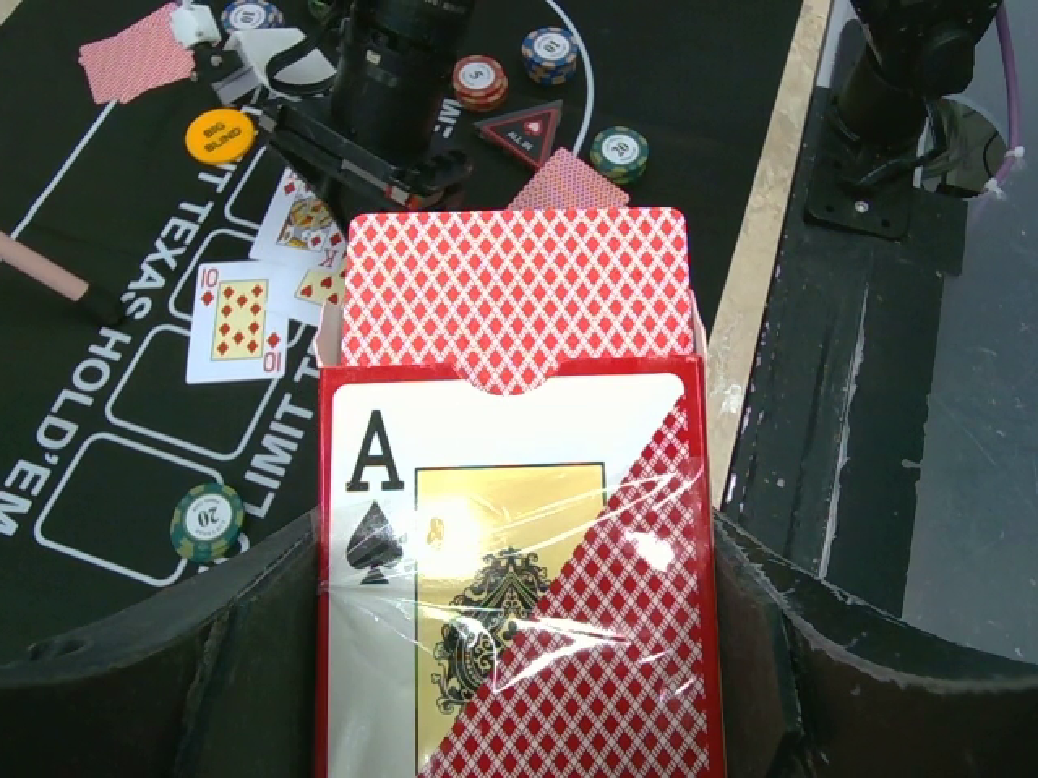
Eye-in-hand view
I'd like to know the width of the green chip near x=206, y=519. 4.1 cm
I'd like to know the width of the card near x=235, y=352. 6.2 cm
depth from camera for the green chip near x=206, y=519 39.7 cm
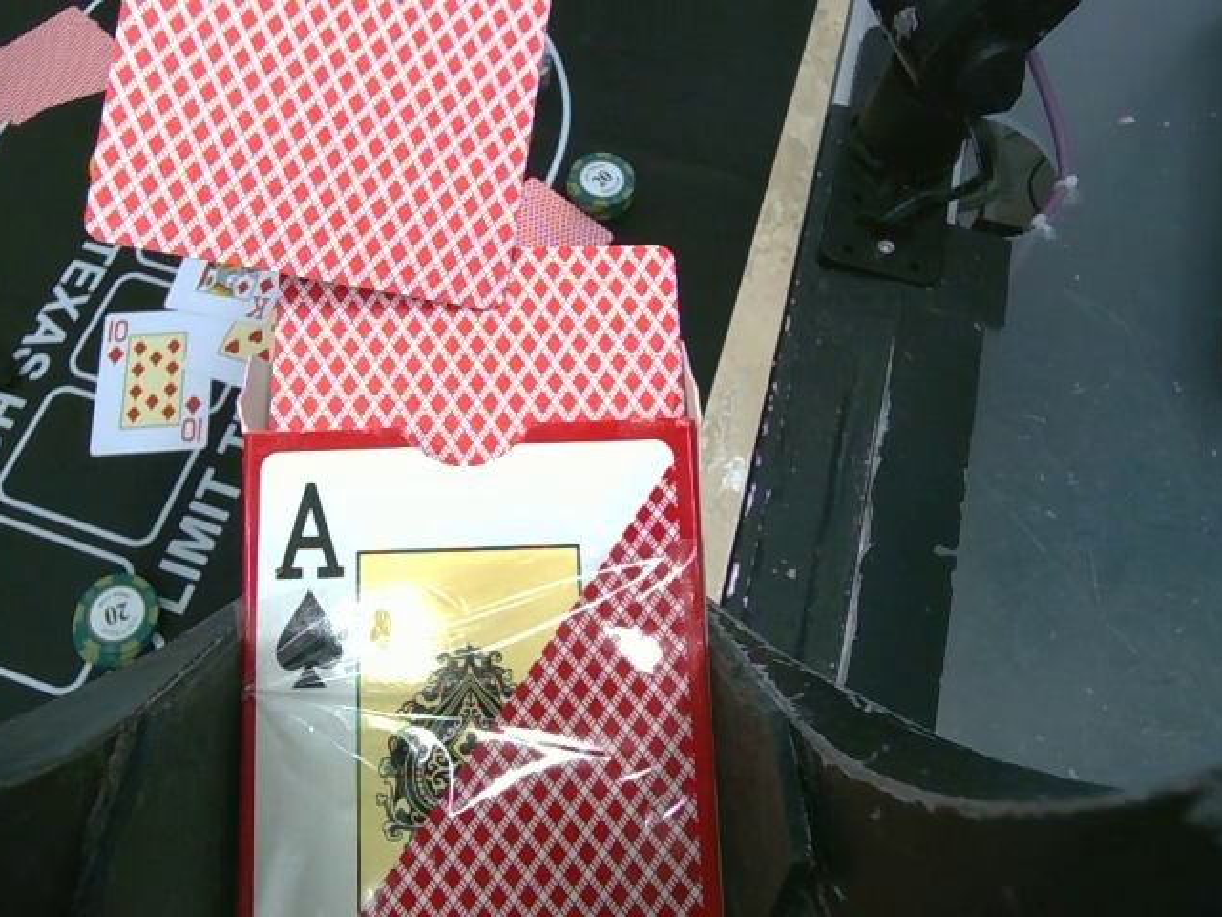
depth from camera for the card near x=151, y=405 45.0 cm
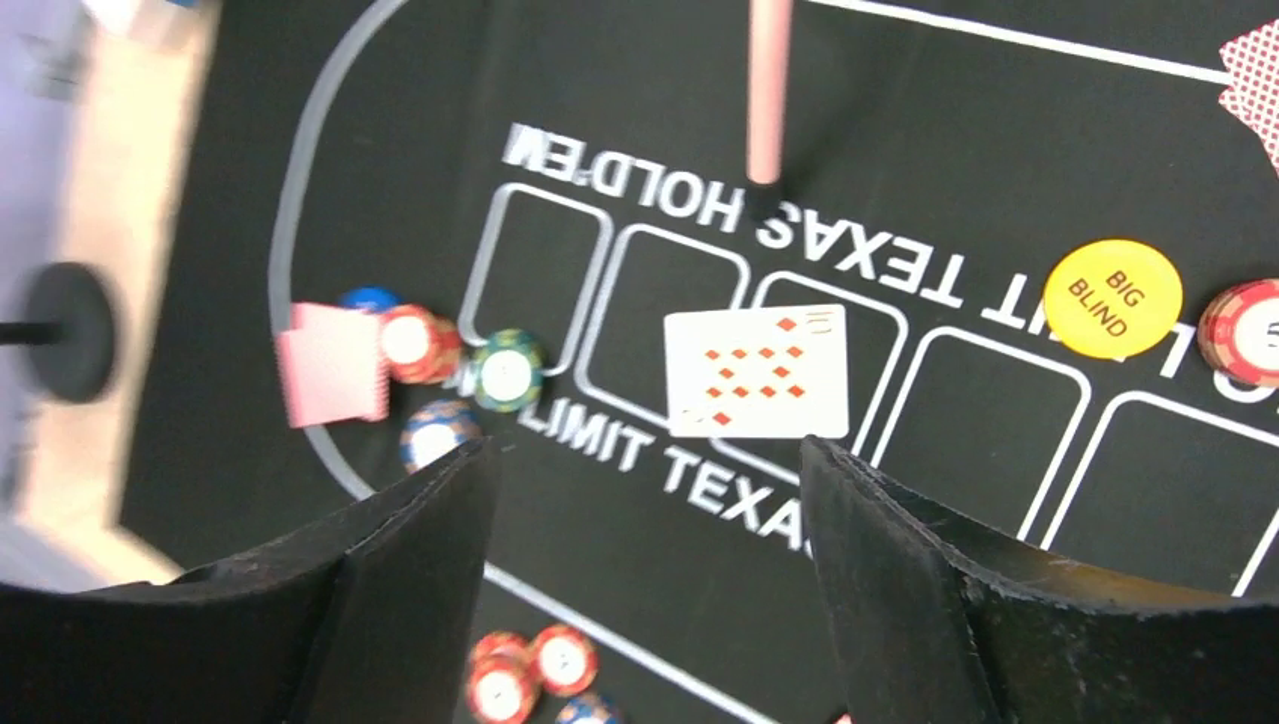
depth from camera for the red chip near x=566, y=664 36.7 cm
